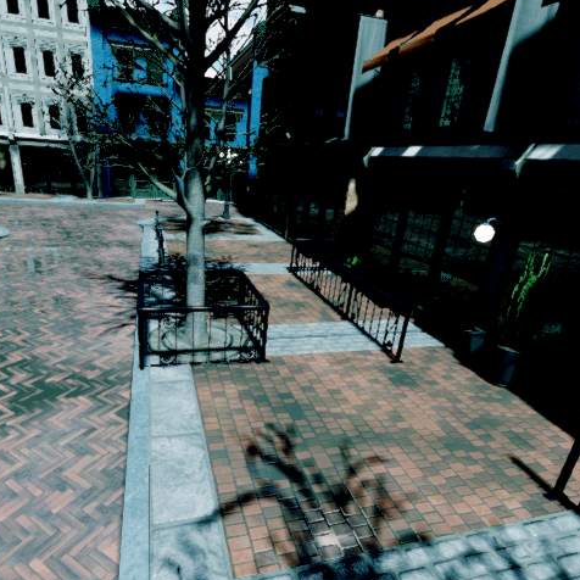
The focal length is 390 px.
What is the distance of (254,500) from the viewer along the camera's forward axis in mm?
3825

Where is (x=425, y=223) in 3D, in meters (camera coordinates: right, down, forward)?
(3.23, -1.57, 9.87)

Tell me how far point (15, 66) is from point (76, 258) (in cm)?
1960

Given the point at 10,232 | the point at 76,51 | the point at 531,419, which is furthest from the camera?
the point at 76,51

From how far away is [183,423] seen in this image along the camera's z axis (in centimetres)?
479

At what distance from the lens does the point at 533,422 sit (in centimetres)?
582

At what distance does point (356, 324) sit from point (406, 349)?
1.16 meters

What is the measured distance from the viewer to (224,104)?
590 inches

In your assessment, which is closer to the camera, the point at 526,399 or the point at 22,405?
the point at 22,405

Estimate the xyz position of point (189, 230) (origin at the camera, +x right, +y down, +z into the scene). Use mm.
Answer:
(-1689, -964, 6406)

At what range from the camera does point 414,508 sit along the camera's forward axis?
4.02m

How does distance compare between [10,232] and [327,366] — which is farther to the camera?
[10,232]

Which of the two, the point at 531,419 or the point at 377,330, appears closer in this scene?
the point at 531,419

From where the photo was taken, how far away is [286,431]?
16.1 feet

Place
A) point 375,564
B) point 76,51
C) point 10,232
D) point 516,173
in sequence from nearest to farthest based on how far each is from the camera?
point 375,564, point 516,173, point 10,232, point 76,51

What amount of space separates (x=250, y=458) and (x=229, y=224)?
16806 millimetres

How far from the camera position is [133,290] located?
381 inches

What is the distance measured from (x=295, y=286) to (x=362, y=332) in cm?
312

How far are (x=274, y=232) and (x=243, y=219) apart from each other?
265 centimetres

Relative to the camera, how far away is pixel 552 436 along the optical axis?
5537 mm

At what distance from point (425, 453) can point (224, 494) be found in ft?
8.32

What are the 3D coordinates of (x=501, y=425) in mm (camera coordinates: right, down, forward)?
(2925, 1919, 5636)

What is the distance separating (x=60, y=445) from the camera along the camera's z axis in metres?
4.34
